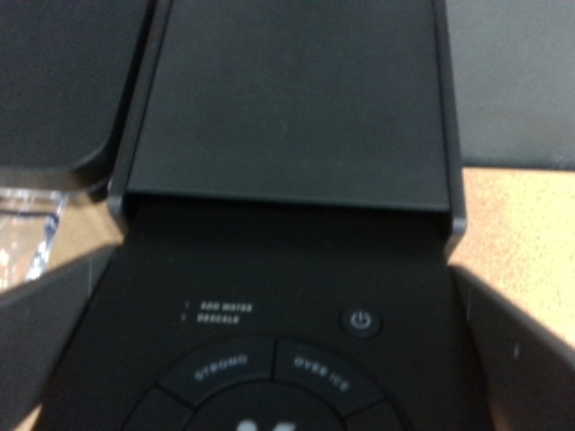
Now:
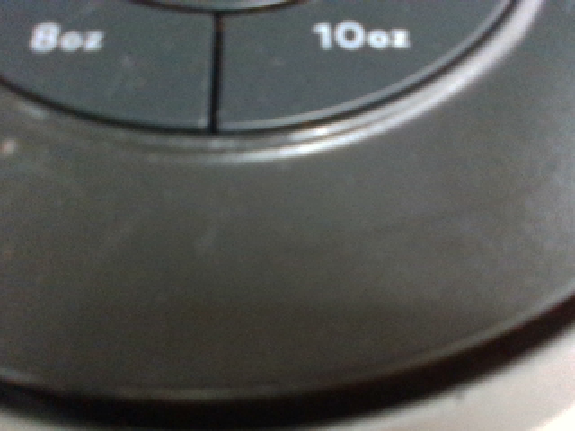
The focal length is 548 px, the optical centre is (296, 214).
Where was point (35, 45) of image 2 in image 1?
out of view
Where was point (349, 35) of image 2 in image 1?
out of view
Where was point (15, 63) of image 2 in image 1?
out of view
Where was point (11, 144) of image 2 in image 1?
out of view
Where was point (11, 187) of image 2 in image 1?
out of view
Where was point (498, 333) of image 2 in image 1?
out of view
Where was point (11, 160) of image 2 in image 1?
out of view
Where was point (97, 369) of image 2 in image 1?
out of view
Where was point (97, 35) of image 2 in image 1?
out of view
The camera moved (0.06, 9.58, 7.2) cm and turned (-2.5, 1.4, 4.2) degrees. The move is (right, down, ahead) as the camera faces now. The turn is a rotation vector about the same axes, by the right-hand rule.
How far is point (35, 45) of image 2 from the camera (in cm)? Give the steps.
Match in image 1: out of view, so can't triangulate
Depth: about 5.2 cm
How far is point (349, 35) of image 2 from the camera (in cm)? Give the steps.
Match in image 1: out of view, so can't triangulate
Depth: about 5.3 cm
